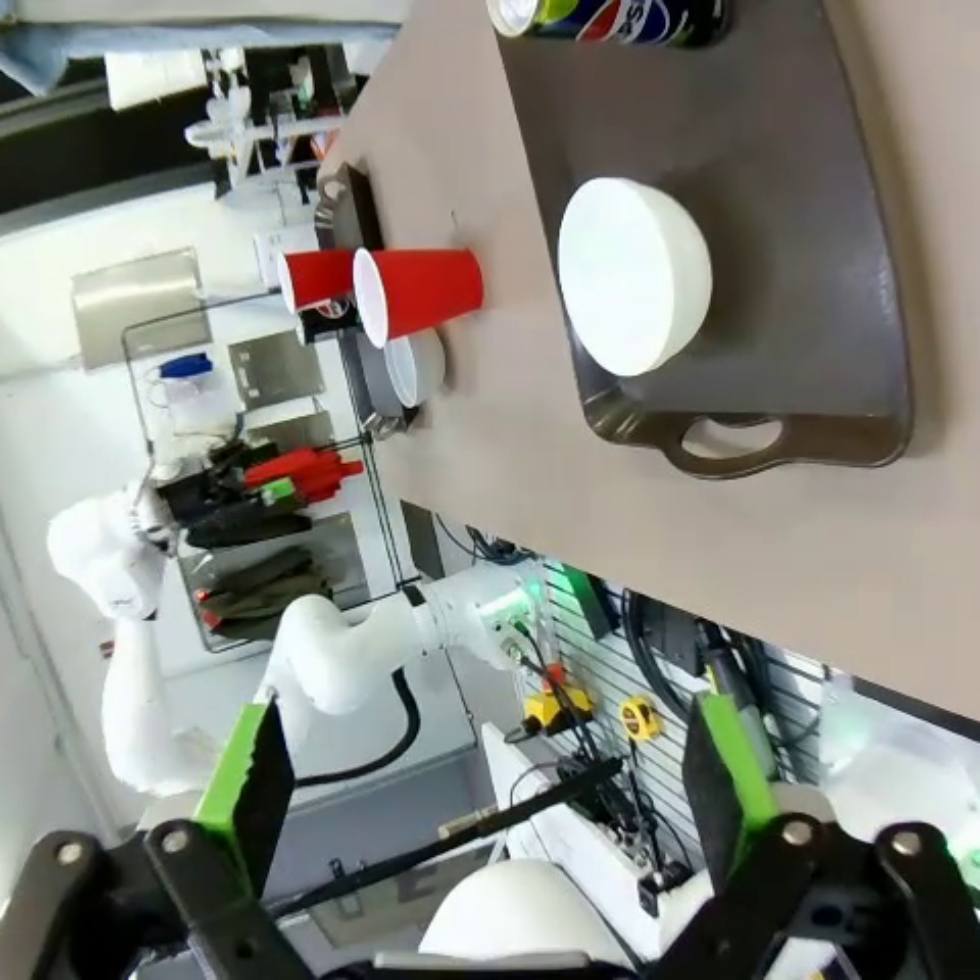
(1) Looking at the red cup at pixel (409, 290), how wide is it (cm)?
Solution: 7.9 cm
